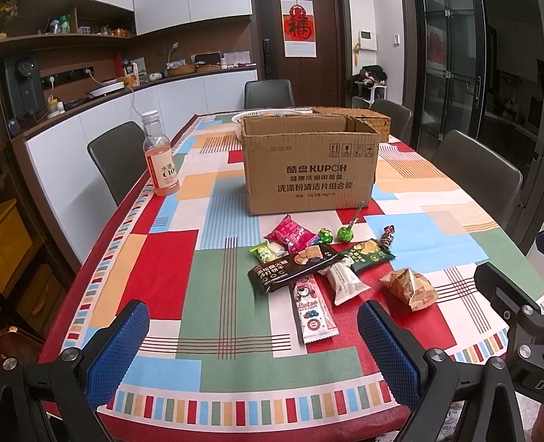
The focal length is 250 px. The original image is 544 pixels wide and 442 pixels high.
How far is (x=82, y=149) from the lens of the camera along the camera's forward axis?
3.023 feet

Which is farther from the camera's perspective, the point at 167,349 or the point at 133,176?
the point at 133,176

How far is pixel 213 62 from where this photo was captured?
194.9cm

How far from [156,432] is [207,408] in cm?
6.2

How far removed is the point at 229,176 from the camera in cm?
60.0

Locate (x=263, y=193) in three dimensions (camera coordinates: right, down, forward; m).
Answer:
(-0.014, -0.047, 0.427)

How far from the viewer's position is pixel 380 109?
3.426ft

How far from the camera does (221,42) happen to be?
6.265 ft

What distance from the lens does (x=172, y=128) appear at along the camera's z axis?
2.07 meters

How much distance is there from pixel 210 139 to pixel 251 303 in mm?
717

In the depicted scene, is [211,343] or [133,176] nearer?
[211,343]

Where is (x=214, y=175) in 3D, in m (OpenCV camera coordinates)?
(-0.142, -0.114, 0.609)

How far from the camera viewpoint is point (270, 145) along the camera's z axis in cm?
37.7

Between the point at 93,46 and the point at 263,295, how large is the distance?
2295mm

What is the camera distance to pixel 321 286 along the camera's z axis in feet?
1.05

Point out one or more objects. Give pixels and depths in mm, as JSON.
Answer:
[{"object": "long black cracker pack", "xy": [289, 269], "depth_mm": 317}, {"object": "white packet", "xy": [344, 279], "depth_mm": 299}, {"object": "green packet", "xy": [369, 254], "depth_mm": 352}, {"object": "tan biscuit pack", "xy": [410, 287], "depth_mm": 263}, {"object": "pink wafer bar", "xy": [313, 312], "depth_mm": 275}, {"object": "open cardboard box", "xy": [309, 164], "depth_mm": 401}]

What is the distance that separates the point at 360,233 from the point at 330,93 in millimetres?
2550

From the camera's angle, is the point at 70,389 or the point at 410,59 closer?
the point at 70,389
